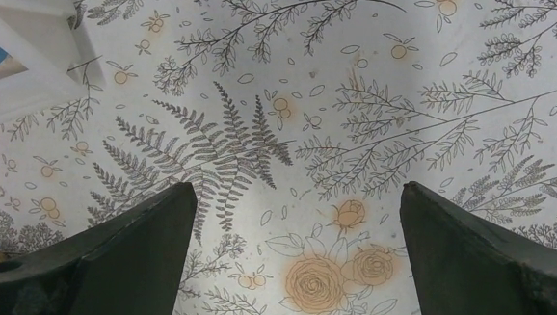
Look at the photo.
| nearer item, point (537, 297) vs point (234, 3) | point (537, 297) |
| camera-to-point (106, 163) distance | 29.0 centimeters |
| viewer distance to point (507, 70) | 23.8 centimeters |
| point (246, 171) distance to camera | 27.7 centimeters |
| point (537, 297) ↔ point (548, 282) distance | 0.3 centimeters |
